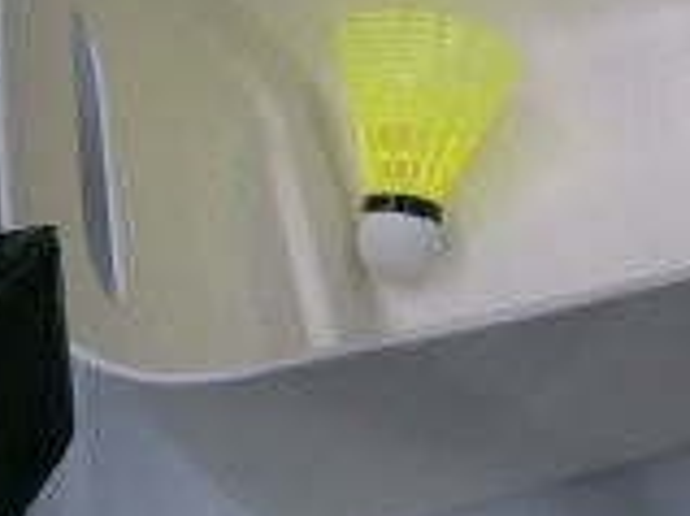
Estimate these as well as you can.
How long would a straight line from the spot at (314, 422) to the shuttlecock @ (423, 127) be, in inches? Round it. ~6 inches.
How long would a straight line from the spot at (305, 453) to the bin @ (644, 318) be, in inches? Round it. ~3 inches.
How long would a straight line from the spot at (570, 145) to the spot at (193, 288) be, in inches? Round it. ~6 inches.
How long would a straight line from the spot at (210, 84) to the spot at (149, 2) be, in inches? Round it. ~2 inches.
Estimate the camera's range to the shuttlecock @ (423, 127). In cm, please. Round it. ~31 centimetres.
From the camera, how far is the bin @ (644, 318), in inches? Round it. ~6 inches.
